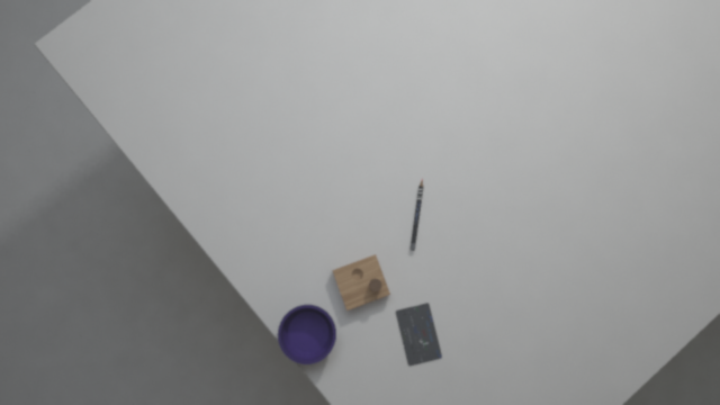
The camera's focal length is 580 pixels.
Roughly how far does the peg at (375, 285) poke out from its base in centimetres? 1.7
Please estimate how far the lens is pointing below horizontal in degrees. 83
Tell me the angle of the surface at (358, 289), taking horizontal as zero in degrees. 0
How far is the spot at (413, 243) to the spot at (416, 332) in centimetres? 13.5
